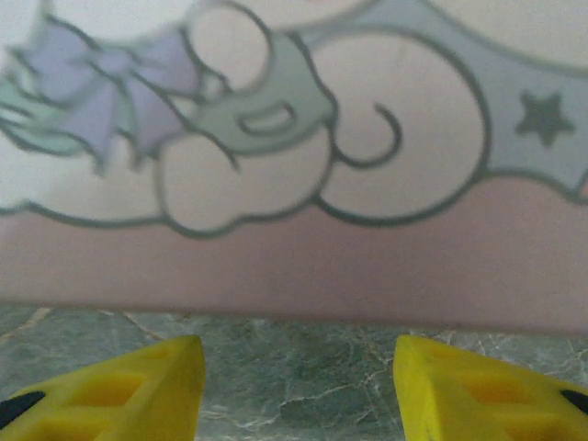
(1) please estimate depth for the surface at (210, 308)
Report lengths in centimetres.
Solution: 11.0 cm.
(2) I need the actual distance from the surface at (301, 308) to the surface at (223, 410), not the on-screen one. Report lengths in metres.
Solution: 0.040 m.
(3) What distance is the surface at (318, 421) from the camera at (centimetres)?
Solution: 10.8 cm.
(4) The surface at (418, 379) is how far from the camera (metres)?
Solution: 0.076 m.
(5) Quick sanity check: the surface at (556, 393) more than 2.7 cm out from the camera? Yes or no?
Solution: Yes.
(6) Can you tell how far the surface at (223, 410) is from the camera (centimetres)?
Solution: 11.0 cm.
